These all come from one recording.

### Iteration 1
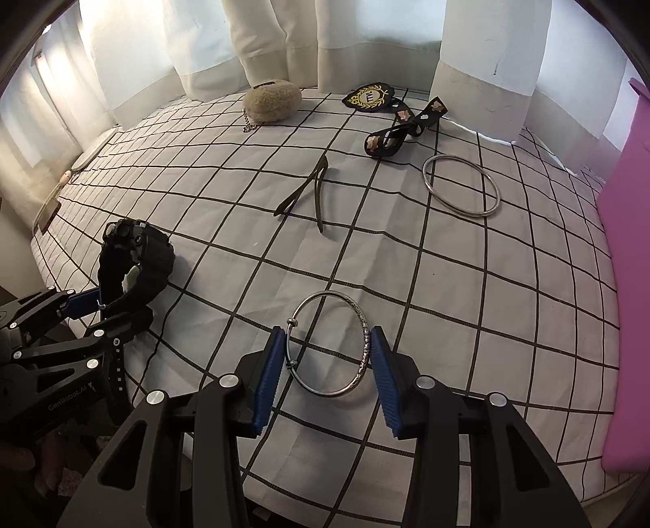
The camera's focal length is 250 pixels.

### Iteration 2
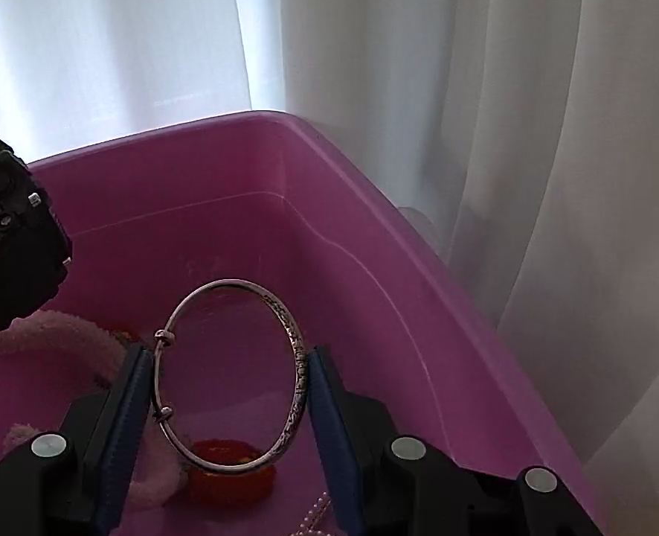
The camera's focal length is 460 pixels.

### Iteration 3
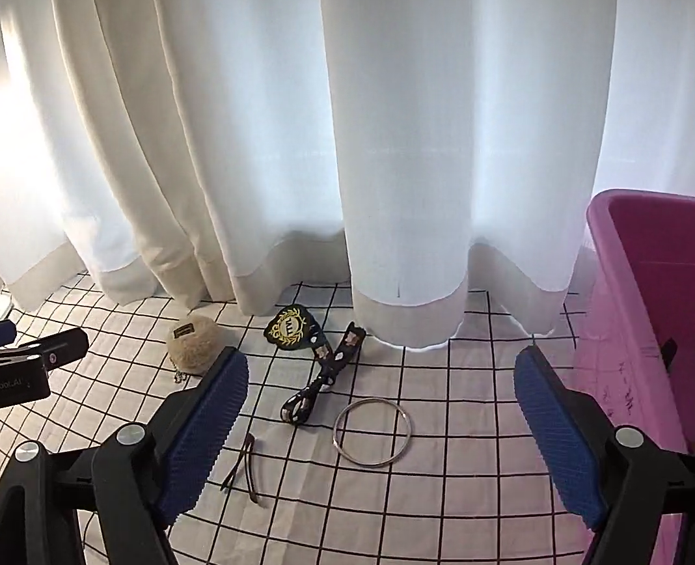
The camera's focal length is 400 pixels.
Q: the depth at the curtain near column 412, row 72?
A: 24 cm
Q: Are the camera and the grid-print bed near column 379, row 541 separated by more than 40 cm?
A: no
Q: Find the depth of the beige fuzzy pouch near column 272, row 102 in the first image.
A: 21 cm
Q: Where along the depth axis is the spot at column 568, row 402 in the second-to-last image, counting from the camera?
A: 24 cm
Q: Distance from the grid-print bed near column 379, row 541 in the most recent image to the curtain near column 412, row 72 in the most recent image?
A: 36 cm
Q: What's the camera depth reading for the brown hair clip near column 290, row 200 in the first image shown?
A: 17 cm
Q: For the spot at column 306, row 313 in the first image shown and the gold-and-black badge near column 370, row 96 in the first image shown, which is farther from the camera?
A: the gold-and-black badge near column 370, row 96 in the first image shown
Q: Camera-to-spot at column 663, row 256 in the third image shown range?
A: 28 cm
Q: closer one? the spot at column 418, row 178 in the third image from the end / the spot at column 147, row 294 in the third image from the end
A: the spot at column 147, row 294 in the third image from the end
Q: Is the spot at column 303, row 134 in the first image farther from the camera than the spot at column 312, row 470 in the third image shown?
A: no
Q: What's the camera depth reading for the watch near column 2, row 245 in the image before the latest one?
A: 11 cm
